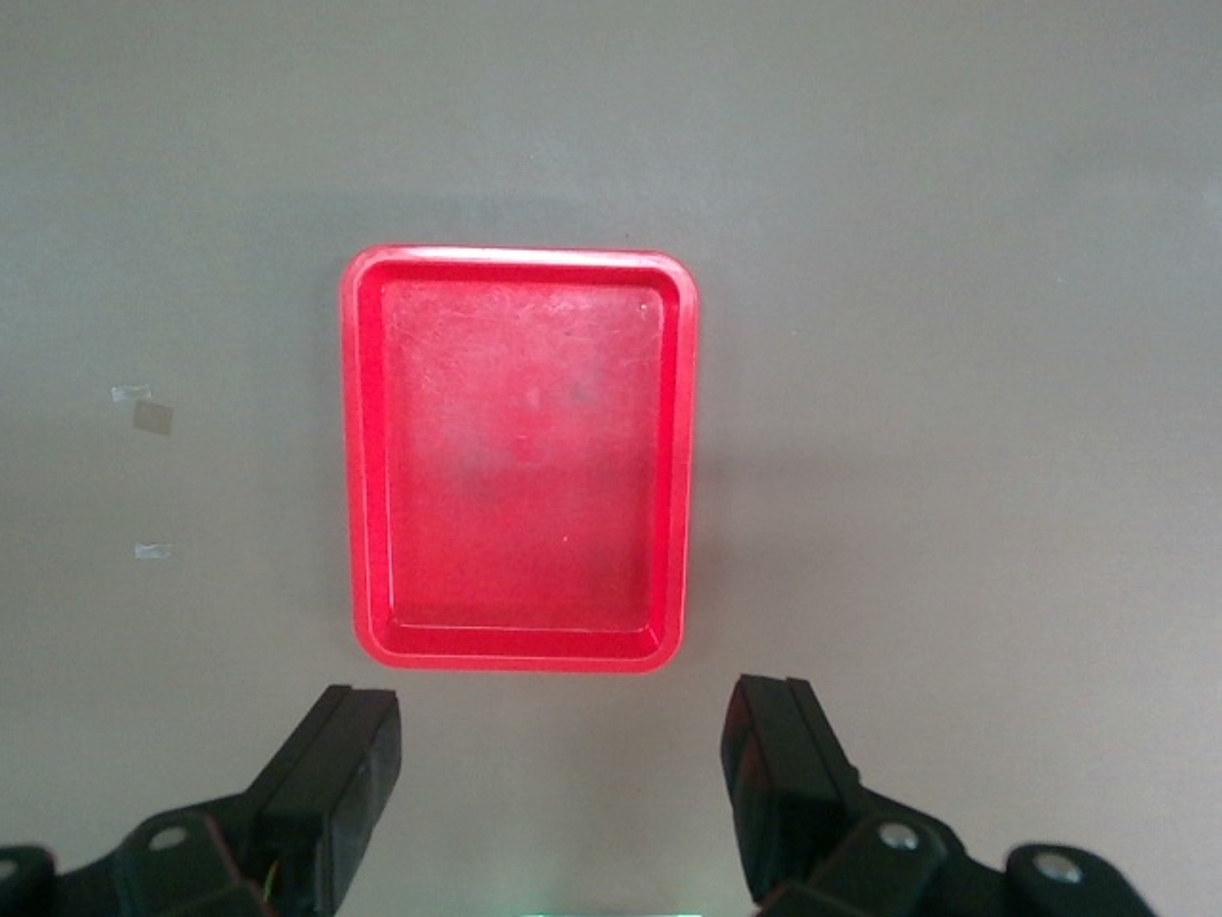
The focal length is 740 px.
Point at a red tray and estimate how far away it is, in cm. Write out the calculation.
Pixel: (520, 383)
Edges: (509, 667), (519, 251)
Apparent size = sqrt((519 - 509)^2 + (667 - 251)^2) = 416 px
Actual size ≈ 32.8 cm
Distance = focal length * actual size / apparent size = 740 * 32.8 / 416 = 58.3 cm
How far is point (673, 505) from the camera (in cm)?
58.0
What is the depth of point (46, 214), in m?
0.558
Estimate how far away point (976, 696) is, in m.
0.642
